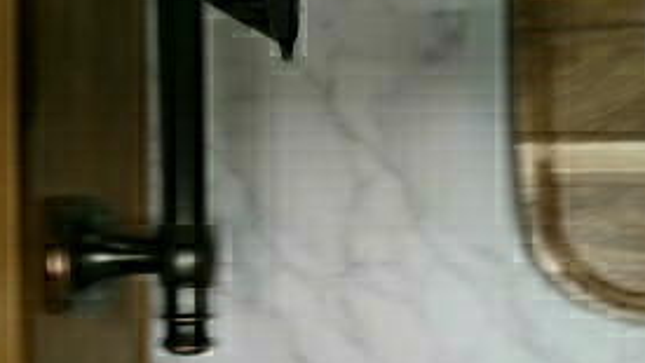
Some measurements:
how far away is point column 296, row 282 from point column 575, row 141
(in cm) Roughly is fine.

About 16 cm apart.

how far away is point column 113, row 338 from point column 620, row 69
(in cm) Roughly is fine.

About 28 cm apart.

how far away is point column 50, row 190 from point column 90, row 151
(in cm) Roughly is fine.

About 4 cm apart.

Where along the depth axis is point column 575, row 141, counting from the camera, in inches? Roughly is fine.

The camera is 14 in from point column 575, row 141.

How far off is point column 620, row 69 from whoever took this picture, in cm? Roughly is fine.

It's roughly 35 cm from the lens.

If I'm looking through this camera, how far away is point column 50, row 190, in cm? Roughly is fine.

Maybe 30 cm.

